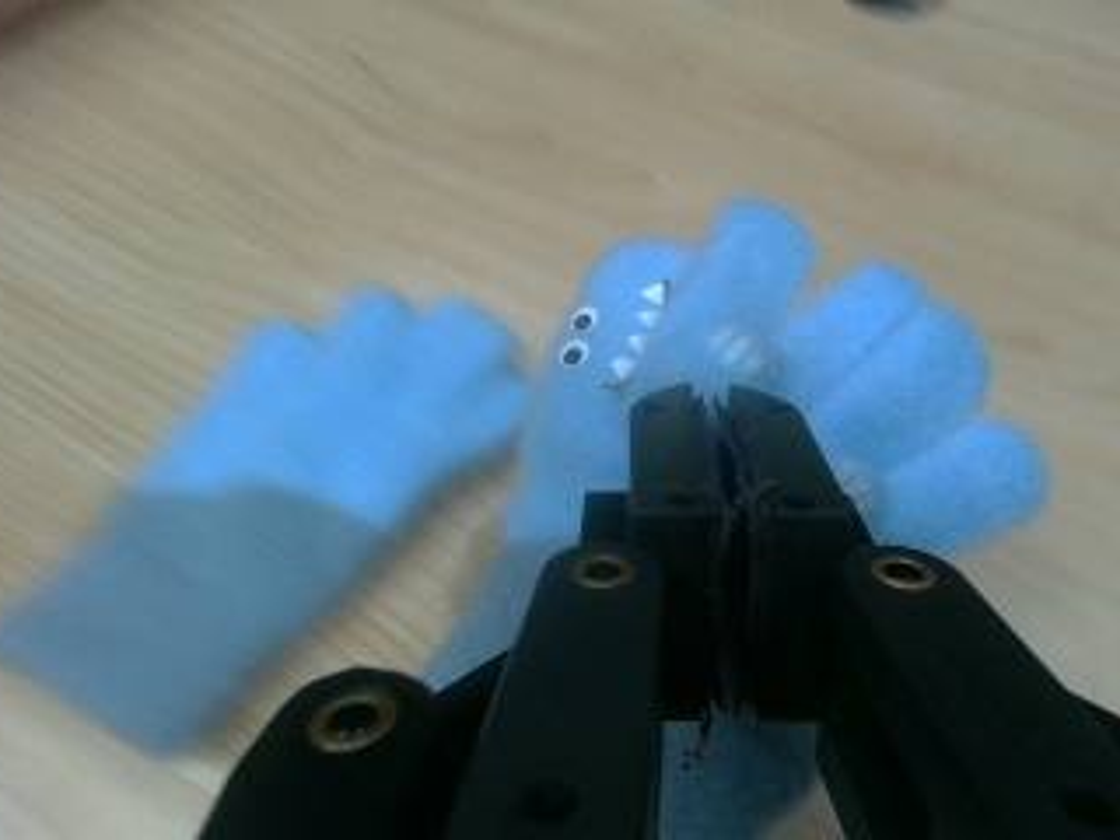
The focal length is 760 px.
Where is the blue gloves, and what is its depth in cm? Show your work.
Position in the image: (418, 421)
Edges: (62, 691), (467, 305)
Apparent size = sqrt((467 - 62)**2 + (691 - 305)**2) = 559 px
Real size ~ 12.8 cm
Distance = focal length * real size / apparent size = 760 * 12.8 / 559 = 17.4 cm
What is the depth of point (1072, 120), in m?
0.280
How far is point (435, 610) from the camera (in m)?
0.180
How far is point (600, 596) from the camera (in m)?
0.069
